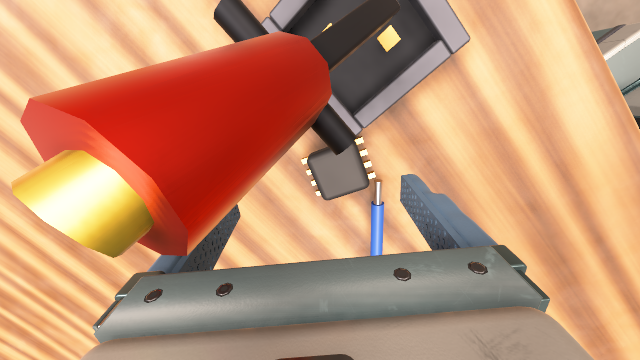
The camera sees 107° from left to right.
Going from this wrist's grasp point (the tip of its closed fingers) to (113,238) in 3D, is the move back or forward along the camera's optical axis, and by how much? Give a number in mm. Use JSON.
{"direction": "back", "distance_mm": 106}

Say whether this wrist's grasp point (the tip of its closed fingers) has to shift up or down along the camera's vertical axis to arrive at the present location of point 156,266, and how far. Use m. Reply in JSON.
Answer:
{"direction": "down", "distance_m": 0.025}

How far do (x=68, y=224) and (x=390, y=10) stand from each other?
215 mm

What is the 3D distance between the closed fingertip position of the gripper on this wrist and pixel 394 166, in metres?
0.156

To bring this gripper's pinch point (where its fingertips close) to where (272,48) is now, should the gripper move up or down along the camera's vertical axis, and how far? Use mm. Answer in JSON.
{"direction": "up", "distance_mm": 66}

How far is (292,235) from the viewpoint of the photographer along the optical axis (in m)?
0.338

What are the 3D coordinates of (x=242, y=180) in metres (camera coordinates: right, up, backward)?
(-0.025, 0.000, -0.077)

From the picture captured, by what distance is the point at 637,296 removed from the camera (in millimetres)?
325

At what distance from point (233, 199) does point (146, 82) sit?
0.040 m

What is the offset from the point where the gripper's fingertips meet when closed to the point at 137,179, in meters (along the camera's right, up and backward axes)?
(-0.039, 0.011, 0.110)

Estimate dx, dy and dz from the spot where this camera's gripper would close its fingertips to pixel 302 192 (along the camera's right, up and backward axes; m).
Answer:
(-0.021, -0.005, -0.148)

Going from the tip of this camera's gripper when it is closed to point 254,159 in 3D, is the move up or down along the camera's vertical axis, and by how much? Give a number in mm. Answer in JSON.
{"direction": "up", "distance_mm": 18}

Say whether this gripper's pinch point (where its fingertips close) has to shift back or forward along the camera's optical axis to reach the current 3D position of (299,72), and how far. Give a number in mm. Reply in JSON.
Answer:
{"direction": "back", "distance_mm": 58}

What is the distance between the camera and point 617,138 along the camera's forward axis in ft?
0.836

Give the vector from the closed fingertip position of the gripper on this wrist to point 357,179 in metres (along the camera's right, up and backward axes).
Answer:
(0.043, 0.011, -0.107)

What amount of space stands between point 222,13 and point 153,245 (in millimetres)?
116

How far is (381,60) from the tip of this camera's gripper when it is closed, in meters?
0.164

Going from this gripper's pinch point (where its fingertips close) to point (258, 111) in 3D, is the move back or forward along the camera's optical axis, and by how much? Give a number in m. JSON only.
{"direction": "back", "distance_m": 0.084}

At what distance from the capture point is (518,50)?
234 mm

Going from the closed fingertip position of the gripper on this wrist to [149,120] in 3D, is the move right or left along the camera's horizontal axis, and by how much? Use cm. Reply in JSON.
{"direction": "left", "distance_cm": 3.8}
